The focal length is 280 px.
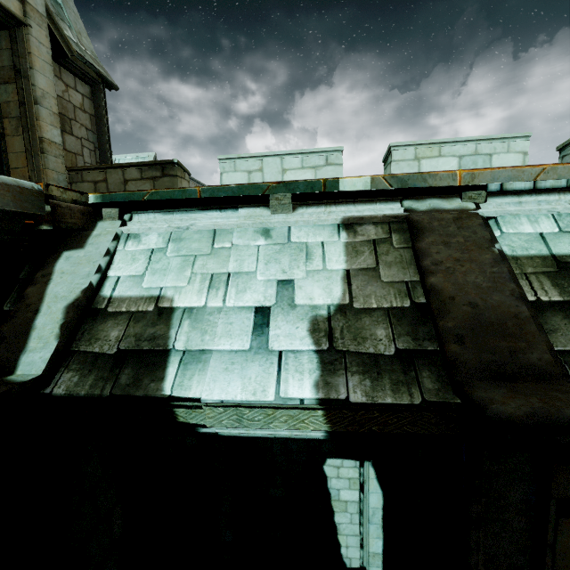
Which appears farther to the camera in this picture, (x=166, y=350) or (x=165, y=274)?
(x=165, y=274)

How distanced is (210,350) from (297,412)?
2.67 feet

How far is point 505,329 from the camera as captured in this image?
2014 mm

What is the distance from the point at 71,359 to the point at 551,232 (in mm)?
4255

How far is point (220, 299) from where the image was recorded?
2.54 metres

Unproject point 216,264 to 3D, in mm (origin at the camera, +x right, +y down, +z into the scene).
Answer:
(-658, -202, 2752)

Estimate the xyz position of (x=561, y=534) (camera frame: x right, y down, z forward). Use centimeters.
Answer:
(213, 192, 220)

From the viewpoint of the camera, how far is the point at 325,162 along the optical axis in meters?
5.68

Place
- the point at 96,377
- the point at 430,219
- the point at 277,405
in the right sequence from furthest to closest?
the point at 430,219
the point at 96,377
the point at 277,405

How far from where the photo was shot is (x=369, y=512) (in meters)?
6.26

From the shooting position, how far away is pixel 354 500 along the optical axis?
21.5ft

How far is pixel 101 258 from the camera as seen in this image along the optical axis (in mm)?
2846

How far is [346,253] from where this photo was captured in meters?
2.65

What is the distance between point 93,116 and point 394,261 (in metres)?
9.72

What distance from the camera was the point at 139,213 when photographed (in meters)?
3.23

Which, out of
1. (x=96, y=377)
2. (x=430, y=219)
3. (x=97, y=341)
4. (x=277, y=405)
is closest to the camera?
(x=277, y=405)

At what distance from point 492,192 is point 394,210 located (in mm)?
964

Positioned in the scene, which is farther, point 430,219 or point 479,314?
point 430,219

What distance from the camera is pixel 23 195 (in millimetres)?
1517

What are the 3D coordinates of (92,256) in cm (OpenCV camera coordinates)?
(-195, -29, 288)

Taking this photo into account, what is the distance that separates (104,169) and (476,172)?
22.5ft

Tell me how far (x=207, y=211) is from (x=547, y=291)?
3189 millimetres
